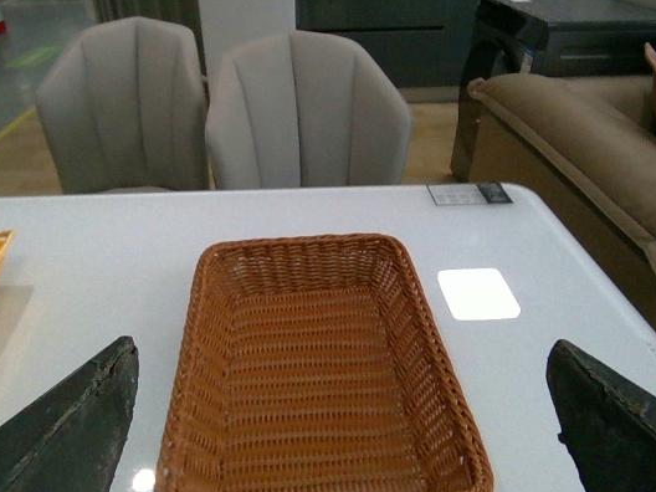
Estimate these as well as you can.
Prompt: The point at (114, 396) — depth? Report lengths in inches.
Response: About 3.4 in.

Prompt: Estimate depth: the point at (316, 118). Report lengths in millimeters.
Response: Around 1120 mm.

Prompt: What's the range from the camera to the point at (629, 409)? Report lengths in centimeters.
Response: Around 8.0 cm.

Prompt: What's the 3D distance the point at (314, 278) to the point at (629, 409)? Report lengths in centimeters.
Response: My estimate is 53.6 cm.

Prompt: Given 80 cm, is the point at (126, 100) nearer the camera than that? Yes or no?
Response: No

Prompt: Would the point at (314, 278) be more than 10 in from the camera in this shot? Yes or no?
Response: Yes

